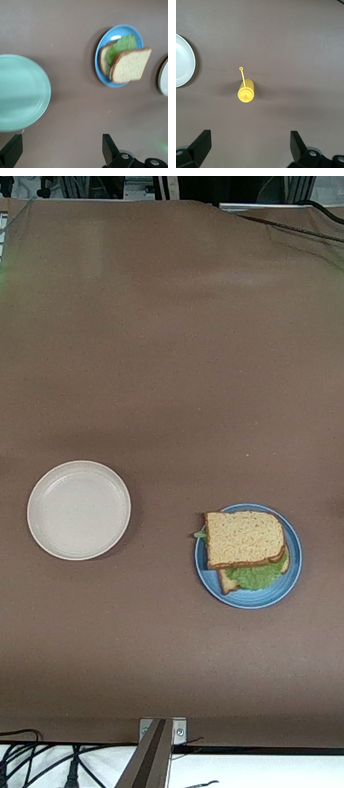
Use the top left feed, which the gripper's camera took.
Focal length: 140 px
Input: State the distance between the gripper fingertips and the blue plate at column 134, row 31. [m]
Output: That's about 0.433 m.
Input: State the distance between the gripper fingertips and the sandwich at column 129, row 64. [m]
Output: That's about 0.344 m.
